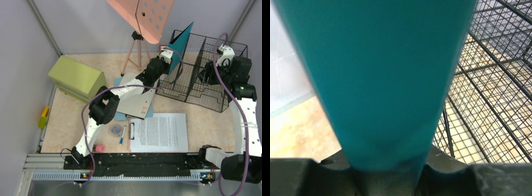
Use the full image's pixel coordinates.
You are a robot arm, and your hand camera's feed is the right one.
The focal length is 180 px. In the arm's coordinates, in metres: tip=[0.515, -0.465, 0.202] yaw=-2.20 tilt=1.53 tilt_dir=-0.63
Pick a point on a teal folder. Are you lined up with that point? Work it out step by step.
Teal folder: pixel (378, 76)
Going straight down, the gripper lands at: (396, 182)
Gap right in the picture ≈ 0.000 m
Gap up in the picture ≈ -0.044 m, ignoring height (the point only appears above the landing spot because of the viewpoint)
Picture right, in the arm's axes = (cos(yaw), sin(yaw)) = (cos(-2.20), sin(-2.20)) = (-0.589, -0.808)
Picture up, in the arm's axes = (-sin(yaw), cos(yaw)) = (0.808, -0.589)
Move = gap right × picture right + gap up × picture up = 0.000 × (-0.589, -0.808) + (-0.044) × (0.808, -0.589) = (-0.036, 0.026) m
Target = tip + move = (0.515, -0.465) + (-0.036, 0.026) = (0.479, -0.439) m
Distance to move = √((-0.036)² + 0.026²) = 0.044 m
Lined up (within 0.02 m)? 0.044 ≥ 0.02, so no
